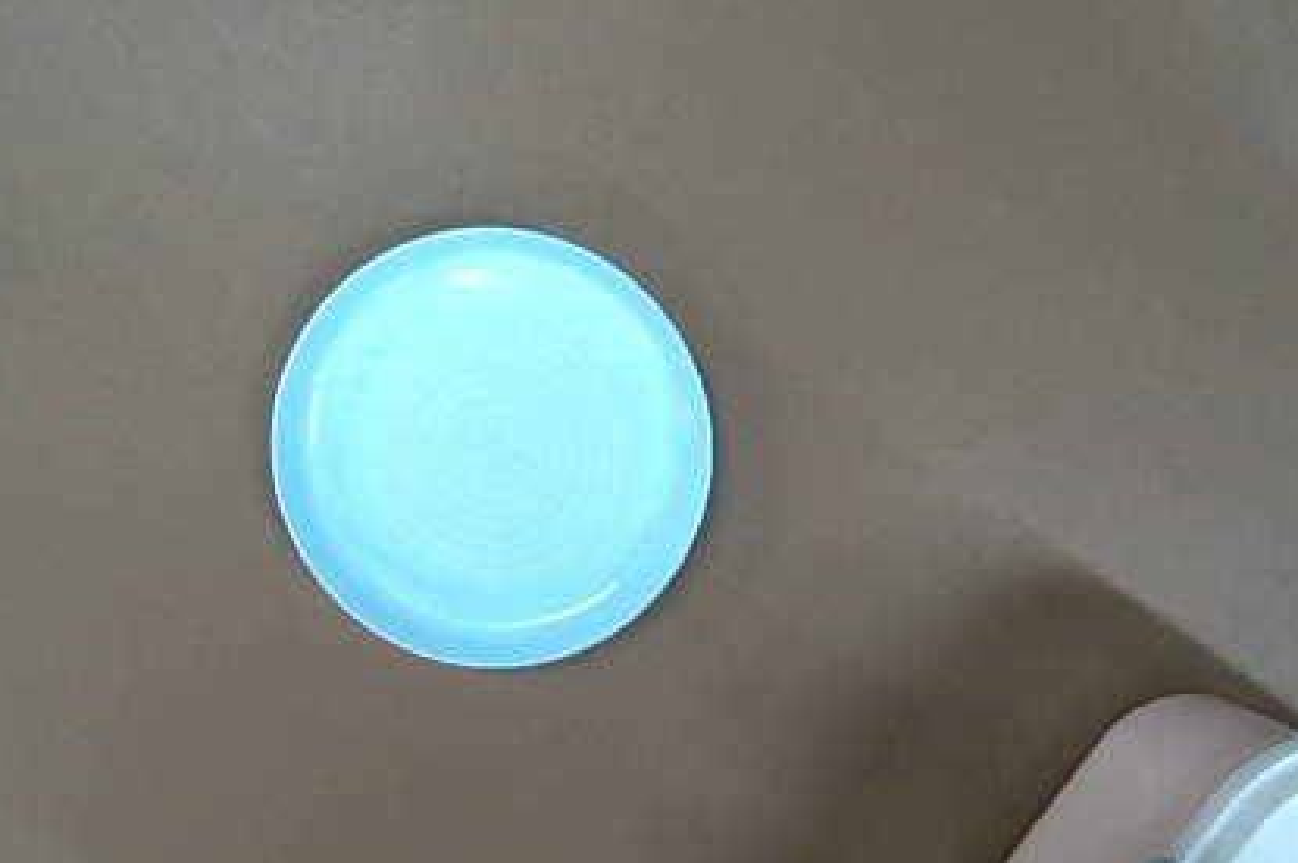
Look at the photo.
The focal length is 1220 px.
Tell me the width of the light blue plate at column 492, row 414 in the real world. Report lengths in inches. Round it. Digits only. 7
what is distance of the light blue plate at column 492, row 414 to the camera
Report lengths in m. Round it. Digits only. 0.52
